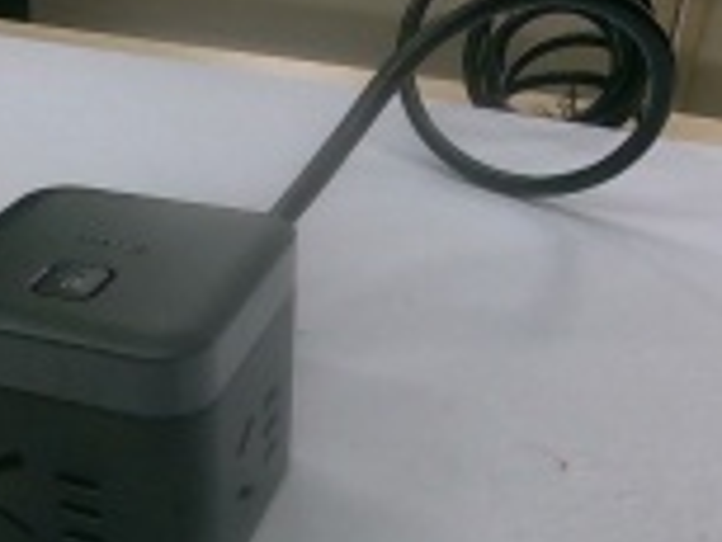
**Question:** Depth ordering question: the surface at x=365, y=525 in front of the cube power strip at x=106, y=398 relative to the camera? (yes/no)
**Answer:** No.

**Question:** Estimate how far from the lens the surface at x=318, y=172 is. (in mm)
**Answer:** About 271 mm.

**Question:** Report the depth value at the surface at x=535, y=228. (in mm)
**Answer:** About 350 mm.

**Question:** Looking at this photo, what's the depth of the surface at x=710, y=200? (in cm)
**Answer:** About 38.1 cm.

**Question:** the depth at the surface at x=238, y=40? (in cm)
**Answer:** About 165.3 cm.

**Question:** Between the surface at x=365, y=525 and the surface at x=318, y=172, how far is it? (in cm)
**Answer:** About 10.0 cm.

